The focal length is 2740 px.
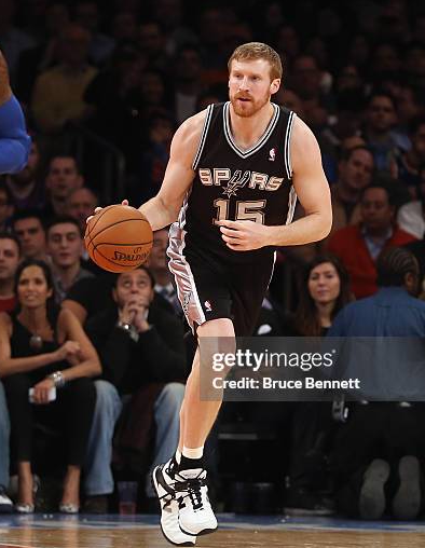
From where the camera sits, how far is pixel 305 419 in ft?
57.9

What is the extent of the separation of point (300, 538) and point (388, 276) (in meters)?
4.62

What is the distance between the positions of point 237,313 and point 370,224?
306 inches

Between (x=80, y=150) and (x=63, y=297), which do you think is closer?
(x=63, y=297)

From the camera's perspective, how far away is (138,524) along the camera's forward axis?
49.6 ft

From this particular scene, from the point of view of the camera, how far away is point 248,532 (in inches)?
551

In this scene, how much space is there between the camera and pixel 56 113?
23.5 m

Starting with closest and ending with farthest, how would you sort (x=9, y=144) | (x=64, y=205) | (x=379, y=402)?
(x=9, y=144) < (x=379, y=402) < (x=64, y=205)

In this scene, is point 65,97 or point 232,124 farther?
point 65,97

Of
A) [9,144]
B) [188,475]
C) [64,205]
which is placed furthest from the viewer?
[64,205]

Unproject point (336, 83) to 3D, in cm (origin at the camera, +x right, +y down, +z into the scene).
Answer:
(118, -183, 2626)

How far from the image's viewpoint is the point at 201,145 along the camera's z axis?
12.1m

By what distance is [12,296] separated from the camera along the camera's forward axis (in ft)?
61.0

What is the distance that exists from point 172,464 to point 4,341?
533cm

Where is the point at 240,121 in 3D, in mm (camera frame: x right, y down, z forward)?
(121, -672, 12067)

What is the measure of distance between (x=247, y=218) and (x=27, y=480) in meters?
5.20

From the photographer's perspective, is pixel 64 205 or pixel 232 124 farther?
pixel 64 205

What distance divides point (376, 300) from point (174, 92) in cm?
703

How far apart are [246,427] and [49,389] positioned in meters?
1.57

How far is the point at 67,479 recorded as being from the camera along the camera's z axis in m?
17.0

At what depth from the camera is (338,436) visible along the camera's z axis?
56.8ft

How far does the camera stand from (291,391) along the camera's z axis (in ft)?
57.8

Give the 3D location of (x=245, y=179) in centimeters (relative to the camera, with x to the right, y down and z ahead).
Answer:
(14, -41, 1200)
